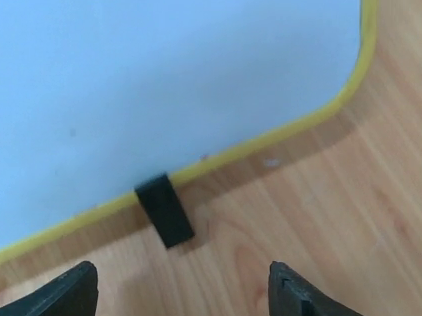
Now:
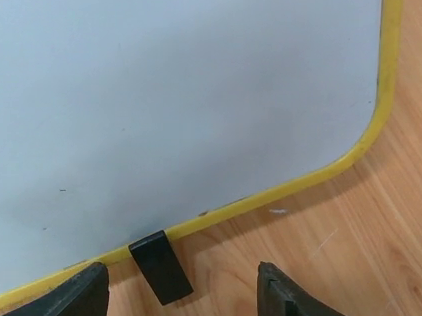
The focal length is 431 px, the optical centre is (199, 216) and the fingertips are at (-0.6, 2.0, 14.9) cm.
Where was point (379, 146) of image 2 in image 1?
[362, 99]
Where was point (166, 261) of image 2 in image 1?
[169, 206]
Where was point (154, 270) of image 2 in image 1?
[158, 214]
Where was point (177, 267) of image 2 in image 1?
[179, 212]
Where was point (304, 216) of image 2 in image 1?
[297, 168]
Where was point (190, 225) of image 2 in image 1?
[191, 170]
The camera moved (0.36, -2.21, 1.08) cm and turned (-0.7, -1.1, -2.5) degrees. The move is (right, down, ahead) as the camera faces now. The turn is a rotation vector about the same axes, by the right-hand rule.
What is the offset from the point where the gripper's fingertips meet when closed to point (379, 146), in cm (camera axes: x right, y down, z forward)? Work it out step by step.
Same point in image 1: (362, 99)
Lens distortion: small
With the camera's turn undone = (362, 99) rotated by (0.7, 1.1, 2.5) degrees = (377, 100)
Parallax in y = 100 - 146 = -46 px
Pixels from centre = 100 - 216 = -116 px
Depth = (focal length · move down - pixels from centre · move ahead) / parallax = (431 · (-2.21) - (-116) · 1.08) / (-46) = (-952.51 - (-125.28)) / (-46) = -827.23 / (-46) = 18.0 cm
Right of the camera = (x - centre x) · depth / focal length = (379 - 199) · 18.0 / 431 = 7.5 cm
Down from the camera = (y - centre y) · depth / focal length = (146 - 216) · 18.0 / 431 = -2.9 cm
Offset = (right, down, depth) - fingertips = (7.5, -2.9, 18.0) - (-0.6, 2.0, 14.9) = (8.1, -4.9, 3.1) cm
Between the fingers? no
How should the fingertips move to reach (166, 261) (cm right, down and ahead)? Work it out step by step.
Same point in image 1: (169, 206)
Lens distortion: small
With the camera's turn undone = (169, 206) rotated by (0.7, 1.1, 2.5) degrees = (178, 200)
Parallax in y = 200 - 261 = -61 px
Pixels from centre = 200 - 216 = -16 px
Depth = (focal length · move down - pixels from centre · move ahead) / parallax = (431 · (-2.21) - (-16) · 1.08) / (-61) = (-952.51 - (-17.28)) / (-61) = -935.23 / (-61) = 15.3 cm
Right of the camera = (x - centre x) · depth / focal length = (166 - 199) · 15.3 / 431 = -1.2 cm
Down from the camera = (y - centre y) · depth / focal length = (261 - 216) · 15.3 / 431 = 1.6 cm
Offset = (right, down, depth) - fingertips = (-1.2, 1.6, 15.3) - (-0.6, 2.0, 14.9) = (-0.6, -0.4, 0.4) cm
Between the fingers? maybe
